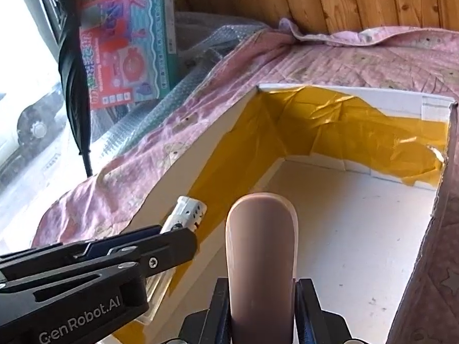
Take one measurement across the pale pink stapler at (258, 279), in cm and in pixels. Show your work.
True size ≈ 2.1 cm
Opposite edges: (228, 279), (295, 279)
Size in the image = 295 - 228 = 67 px
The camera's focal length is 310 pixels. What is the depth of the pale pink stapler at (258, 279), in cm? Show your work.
Depth = focal length · true size / size in the image = 310 · 2.1 / 67 = 9.7 cm
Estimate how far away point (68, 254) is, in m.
0.14
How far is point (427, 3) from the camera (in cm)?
44.7
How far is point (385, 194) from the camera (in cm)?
33.1
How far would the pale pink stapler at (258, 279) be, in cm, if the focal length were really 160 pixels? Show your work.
Depth = focal length · true size / size in the image = 160 · 2.1 / 67 = 5.0 cm
